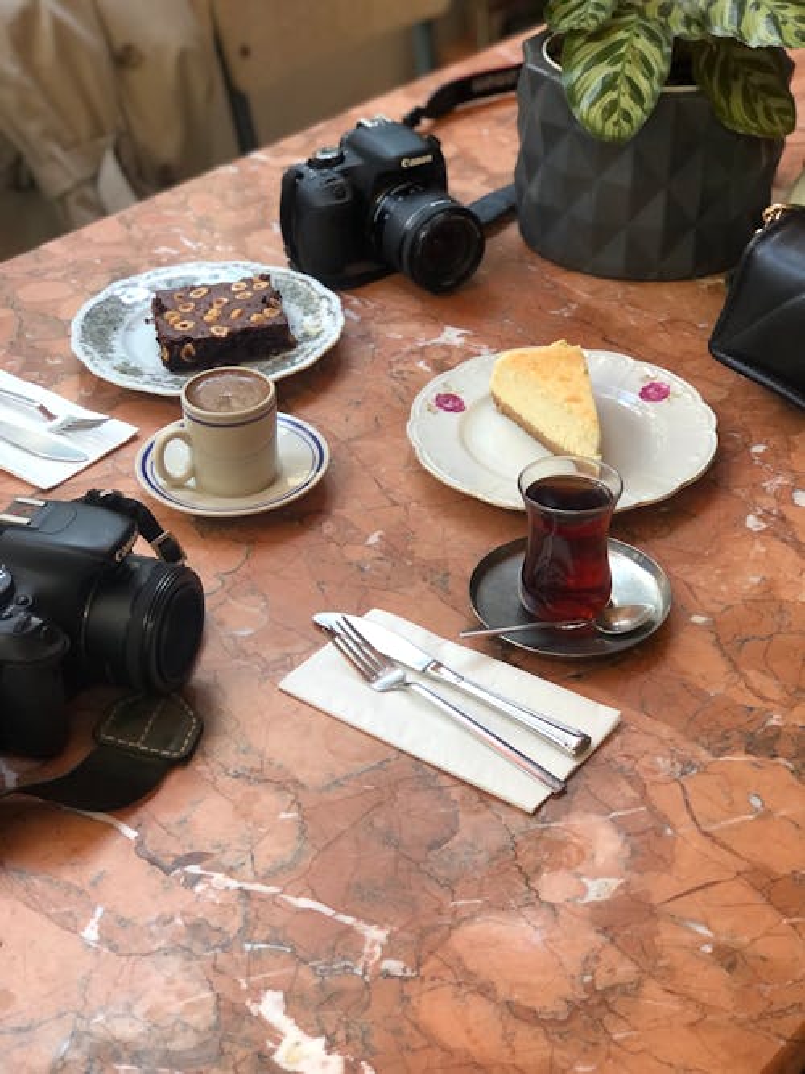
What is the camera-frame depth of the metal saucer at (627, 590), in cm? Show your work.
Edges: (468, 598), (672, 596)
Real size parallel to the image plane ≈ 16.3 cm
Apparent size = sqrt((672 - 468)^2 + (598 - 596)^2) = 204 px
Focal length ≈ 1240 px
Distance from the camera = focal length * real size / apparent size = 1240 * 16.3 / 204 = 99.1 cm
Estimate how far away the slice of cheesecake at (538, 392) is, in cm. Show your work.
Edges: (560, 340), (560, 454)
Real size parallel to the image plane ≈ 10.8 cm
Apparent size = 454 - 340 = 114 px
Distance from the camera = focal length * real size / apparent size = 1240 * 10.8 / 114 = 117.5 cm
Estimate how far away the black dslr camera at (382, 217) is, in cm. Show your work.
Edges: (279, 228), (484, 228)
Real size parallel to the image plane ≈ 23.0 cm
Apparent size = 484 - 279 = 205 px
Distance from the camera = focal length * real size / apparent size = 1240 * 23.0 / 205 = 139.1 cm
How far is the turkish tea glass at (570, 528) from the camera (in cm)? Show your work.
Edges: (570, 456), (570, 622)
Real size parallel to the image plane ≈ 12.9 cm
Apparent size = 622 - 456 = 166 px
Distance from the camera = focal length * real size / apparent size = 1240 * 12.9 / 166 = 96.4 cm
